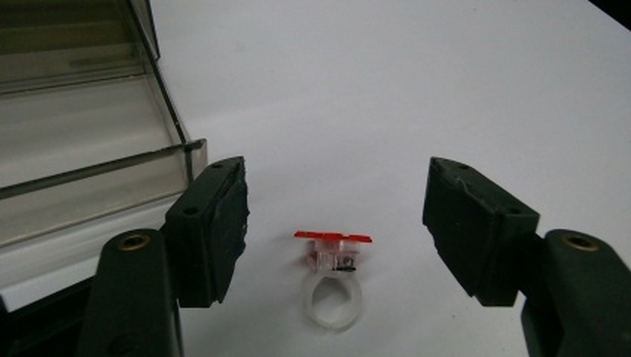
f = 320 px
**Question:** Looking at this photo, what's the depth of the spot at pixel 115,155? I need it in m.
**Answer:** approximately 0.127 metres

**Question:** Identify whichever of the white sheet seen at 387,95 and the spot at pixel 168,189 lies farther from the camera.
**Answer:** the white sheet seen at 387,95

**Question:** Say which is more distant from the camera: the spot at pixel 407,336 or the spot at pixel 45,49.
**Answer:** the spot at pixel 45,49

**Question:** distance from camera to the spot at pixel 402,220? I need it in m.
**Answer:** approximately 0.142 metres

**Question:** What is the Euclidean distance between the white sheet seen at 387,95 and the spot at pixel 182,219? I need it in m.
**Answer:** approximately 0.150 metres

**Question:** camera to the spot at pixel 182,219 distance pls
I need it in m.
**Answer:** approximately 0.065 metres

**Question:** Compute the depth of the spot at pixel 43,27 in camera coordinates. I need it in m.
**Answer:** approximately 0.151 metres

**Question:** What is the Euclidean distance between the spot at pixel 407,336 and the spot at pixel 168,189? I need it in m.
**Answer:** approximately 0.102 metres

